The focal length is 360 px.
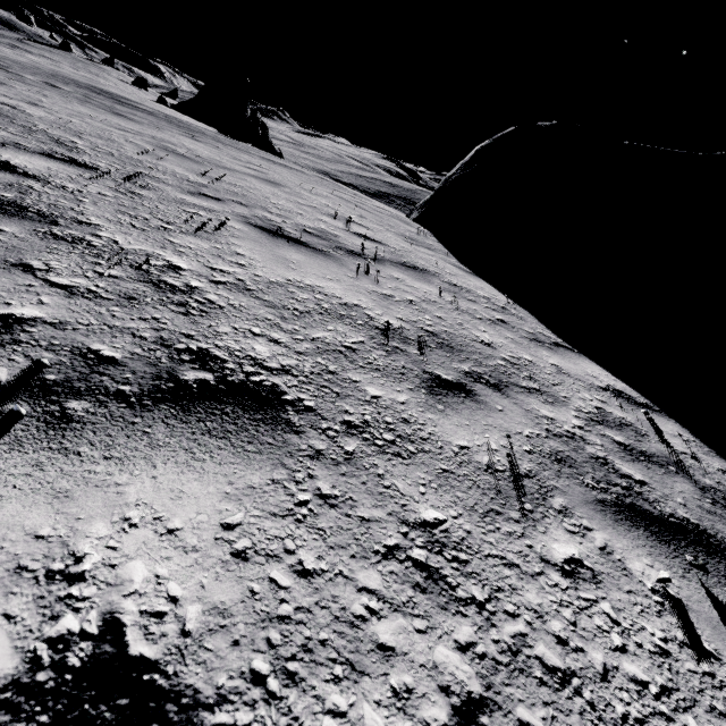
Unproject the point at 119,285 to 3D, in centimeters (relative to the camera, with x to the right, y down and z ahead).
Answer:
(-126, -40, 188)

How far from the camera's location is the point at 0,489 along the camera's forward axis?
2.89 ft

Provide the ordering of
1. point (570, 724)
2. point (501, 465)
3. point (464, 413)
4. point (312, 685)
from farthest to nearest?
point (464, 413) → point (501, 465) → point (570, 724) → point (312, 685)

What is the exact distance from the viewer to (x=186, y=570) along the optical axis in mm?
876

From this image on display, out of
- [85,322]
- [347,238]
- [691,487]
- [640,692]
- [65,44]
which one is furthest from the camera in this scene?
[65,44]

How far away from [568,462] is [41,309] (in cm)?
264

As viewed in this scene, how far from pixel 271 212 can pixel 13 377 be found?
4397 mm

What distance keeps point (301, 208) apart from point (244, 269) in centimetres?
377

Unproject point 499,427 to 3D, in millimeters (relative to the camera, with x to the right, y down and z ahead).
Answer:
(777, 365, 2064)

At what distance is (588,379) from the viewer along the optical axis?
3.48 meters

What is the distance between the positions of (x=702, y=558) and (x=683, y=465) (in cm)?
109

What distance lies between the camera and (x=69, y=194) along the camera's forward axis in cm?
288

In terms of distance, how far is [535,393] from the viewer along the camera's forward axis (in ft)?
8.86

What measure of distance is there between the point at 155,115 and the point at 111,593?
16.0 metres

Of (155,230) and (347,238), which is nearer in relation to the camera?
(155,230)

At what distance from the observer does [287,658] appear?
0.80 metres

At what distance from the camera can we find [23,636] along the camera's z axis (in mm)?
679

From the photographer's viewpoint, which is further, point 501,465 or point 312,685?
point 501,465

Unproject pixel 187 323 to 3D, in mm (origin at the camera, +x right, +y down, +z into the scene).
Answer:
(-870, -194, 1803)

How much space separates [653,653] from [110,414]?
6.25ft

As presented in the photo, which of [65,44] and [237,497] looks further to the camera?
[65,44]

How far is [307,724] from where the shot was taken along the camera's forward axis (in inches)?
28.2

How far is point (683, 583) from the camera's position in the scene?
1.50 meters
